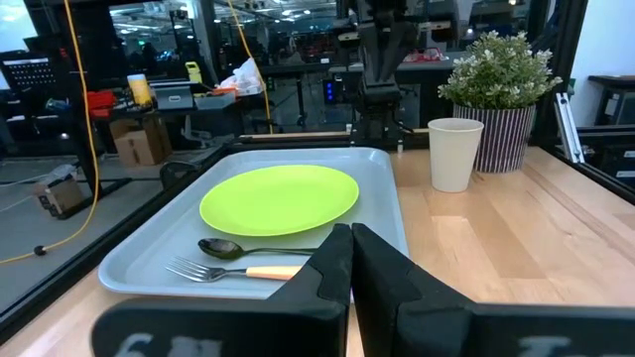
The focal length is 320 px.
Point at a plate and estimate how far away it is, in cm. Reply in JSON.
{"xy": [276, 199], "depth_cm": 53.7}
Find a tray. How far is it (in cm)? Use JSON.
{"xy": [133, 274], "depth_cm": 38.5}
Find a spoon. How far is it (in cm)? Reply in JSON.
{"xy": [221, 248], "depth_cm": 39.2}
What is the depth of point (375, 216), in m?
0.476
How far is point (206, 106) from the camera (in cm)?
206.9
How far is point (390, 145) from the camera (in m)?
0.739
